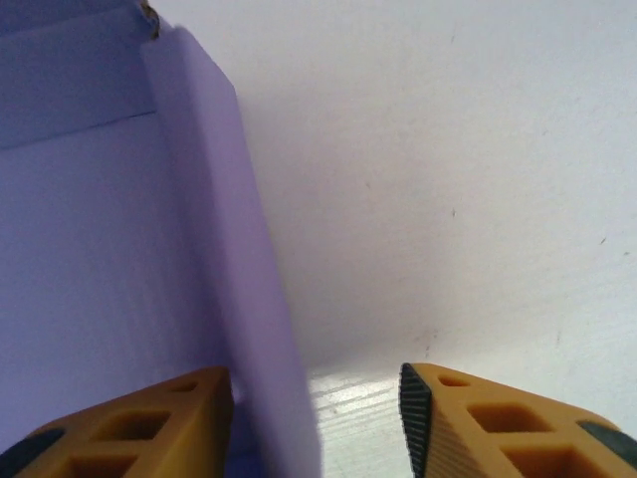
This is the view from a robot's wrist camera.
<question>lateral offset of the purple box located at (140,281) from the gripper fingers?</question>
<answer>0.05 m left</answer>
<question>How far should I advance the hand so its fingertips are level with the purple box?</question>
<answer>0.02 m</answer>
